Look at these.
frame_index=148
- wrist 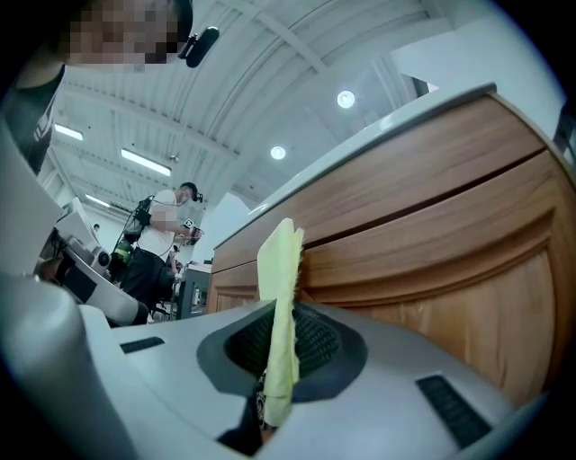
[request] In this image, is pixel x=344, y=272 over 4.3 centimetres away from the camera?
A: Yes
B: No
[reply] A
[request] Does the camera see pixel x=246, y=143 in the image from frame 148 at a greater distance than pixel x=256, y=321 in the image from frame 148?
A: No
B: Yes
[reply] B
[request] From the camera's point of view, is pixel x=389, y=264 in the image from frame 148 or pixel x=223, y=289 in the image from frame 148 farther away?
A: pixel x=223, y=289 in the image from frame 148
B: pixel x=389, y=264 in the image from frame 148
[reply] A
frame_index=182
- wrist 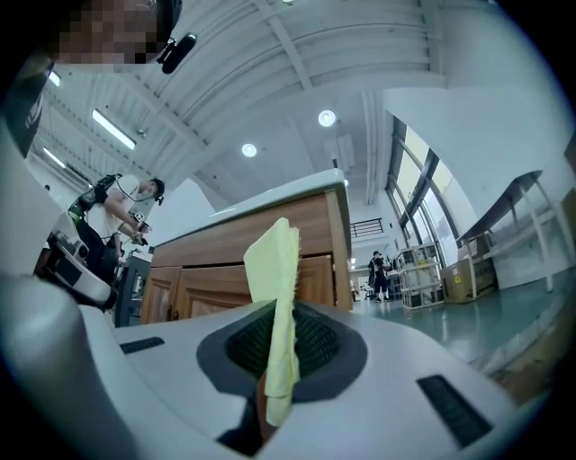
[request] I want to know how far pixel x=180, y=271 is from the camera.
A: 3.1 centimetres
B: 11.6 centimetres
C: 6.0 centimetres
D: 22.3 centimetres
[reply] D
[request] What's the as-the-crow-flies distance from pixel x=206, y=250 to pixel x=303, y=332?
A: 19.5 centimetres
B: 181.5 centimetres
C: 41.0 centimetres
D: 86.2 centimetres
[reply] A
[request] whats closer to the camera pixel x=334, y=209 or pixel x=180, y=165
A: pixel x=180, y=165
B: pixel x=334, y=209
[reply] B
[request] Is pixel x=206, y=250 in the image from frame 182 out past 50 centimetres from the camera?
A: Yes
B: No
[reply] B
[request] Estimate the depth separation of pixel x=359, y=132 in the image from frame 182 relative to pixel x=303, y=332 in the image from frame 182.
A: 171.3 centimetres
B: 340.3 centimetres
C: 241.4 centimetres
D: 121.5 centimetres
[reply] B
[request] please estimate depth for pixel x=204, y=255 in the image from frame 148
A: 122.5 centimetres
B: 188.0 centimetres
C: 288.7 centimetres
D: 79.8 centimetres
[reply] C
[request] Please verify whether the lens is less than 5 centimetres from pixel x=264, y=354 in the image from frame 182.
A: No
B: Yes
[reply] A
